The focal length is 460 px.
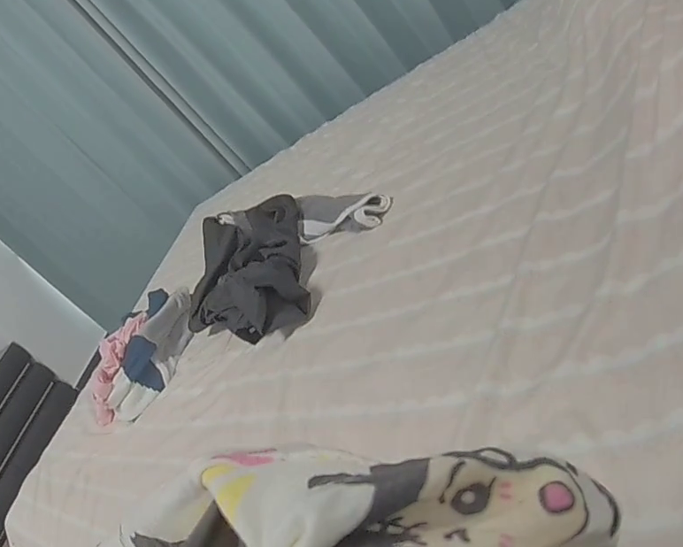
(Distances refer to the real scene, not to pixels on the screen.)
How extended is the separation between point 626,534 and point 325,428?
0.374 metres

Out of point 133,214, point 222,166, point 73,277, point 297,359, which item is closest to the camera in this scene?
point 297,359

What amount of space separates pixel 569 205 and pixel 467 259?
15.4 centimetres

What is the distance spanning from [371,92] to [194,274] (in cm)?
97.0

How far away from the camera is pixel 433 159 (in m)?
0.902

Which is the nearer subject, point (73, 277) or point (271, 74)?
point (271, 74)

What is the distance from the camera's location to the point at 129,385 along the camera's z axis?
911 millimetres

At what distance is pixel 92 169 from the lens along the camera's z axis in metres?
1.986

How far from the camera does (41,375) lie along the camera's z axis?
2.282 metres

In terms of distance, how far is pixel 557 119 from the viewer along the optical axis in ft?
2.296

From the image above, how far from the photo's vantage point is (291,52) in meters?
1.606

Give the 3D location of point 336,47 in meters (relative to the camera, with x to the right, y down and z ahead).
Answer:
(0.001, -0.833, 1.585)

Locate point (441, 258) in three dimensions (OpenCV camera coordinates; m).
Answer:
(0.149, -0.021, 0.683)

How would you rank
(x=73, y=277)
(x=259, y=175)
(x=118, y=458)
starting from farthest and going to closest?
(x=73, y=277) > (x=259, y=175) > (x=118, y=458)

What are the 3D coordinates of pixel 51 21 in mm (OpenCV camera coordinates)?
(-1187, -1057, 1497)

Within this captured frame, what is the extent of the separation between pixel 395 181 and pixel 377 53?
89.9 cm

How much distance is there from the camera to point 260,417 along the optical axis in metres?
0.688

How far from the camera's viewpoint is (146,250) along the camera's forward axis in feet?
7.614

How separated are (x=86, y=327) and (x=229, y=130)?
5.790 feet

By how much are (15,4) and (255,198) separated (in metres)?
1.409

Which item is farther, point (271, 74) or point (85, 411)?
point (271, 74)

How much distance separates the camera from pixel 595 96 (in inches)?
25.48
